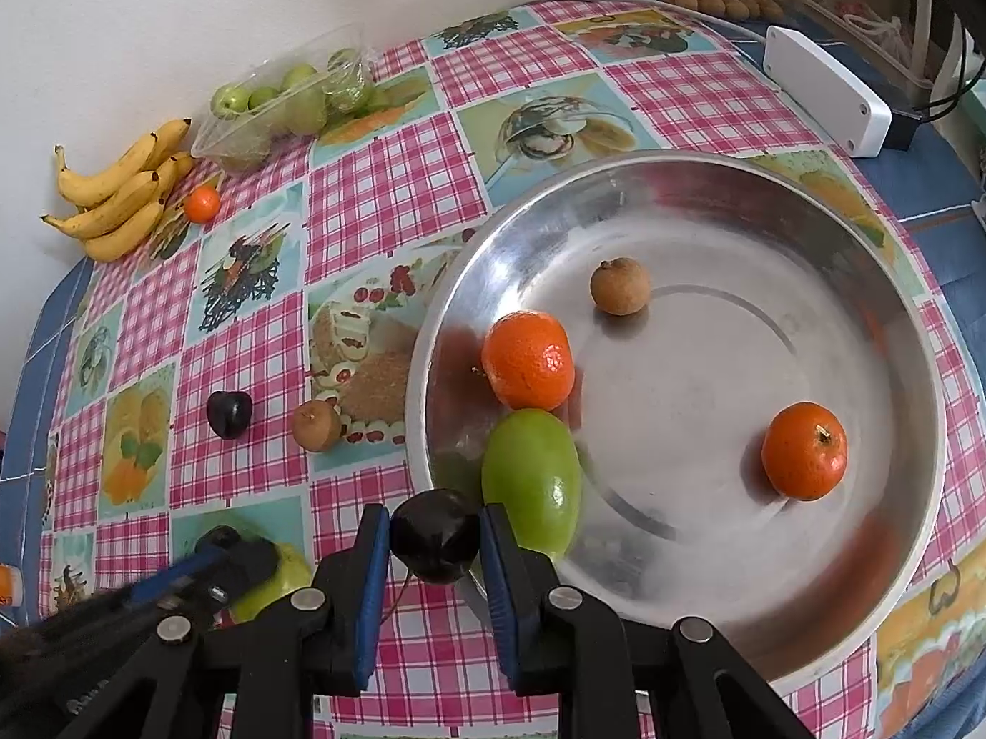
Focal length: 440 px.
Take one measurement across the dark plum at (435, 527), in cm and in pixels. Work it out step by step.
Physical span ~ 2.8 cm
Endpoints: (435, 489), (435, 583)
Apparent span = 583 - 489 = 94 px
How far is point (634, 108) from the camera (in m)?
0.218
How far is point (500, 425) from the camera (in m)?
0.160
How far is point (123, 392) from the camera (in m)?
0.325
